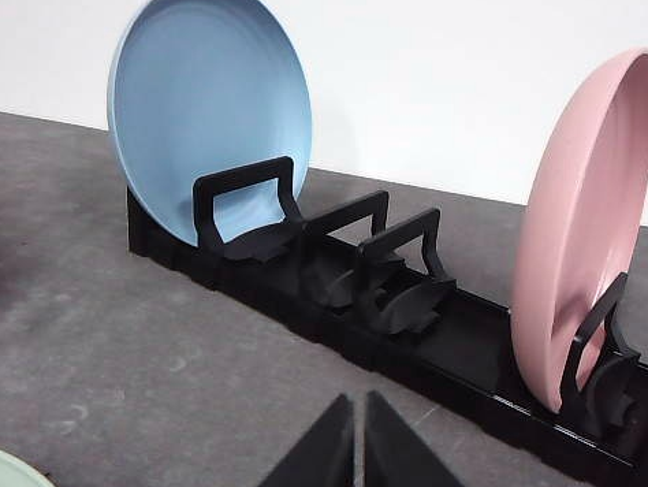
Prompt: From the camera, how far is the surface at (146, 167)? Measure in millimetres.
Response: The surface at (146, 167) sits about 448 mm away.

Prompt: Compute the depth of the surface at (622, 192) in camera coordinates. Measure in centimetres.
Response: I'd say 40.3 cm.

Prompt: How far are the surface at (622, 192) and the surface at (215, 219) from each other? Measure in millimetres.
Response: 300 mm

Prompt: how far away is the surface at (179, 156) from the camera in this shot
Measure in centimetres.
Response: Estimated at 48.4 cm.

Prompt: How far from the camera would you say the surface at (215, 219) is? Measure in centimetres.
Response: Close to 49.7 cm.

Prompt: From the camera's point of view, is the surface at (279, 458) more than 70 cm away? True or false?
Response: False

